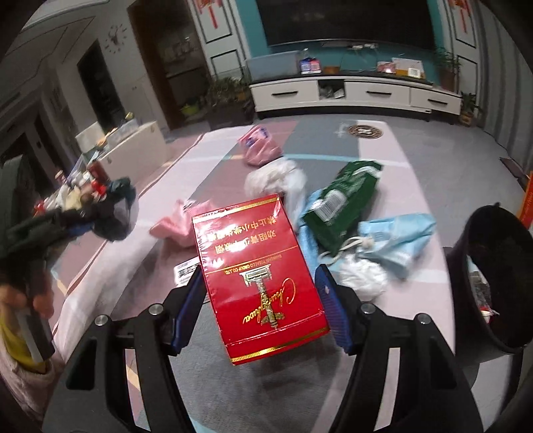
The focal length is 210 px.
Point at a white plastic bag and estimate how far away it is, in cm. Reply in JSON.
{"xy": [275, 180], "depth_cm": 24.0}
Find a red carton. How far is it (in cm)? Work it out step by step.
Position in the image: (258, 266)
Edge pixels: (207, 293), (305, 262)
Span in the image = √((305 - 207)² + (293 - 262)²) = 103 px
True span ≈ 5.5 cm
Distance from the camera = focal length · true span / span in the image = 210 · 5.5 / 103 = 11.2 cm
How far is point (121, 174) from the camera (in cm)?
41.6
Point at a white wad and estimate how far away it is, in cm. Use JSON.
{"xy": [363, 273], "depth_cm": 14.5}
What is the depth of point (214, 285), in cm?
10.3
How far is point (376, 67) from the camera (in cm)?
132.7
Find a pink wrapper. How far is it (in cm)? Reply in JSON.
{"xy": [175, 228], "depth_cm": 21.2}
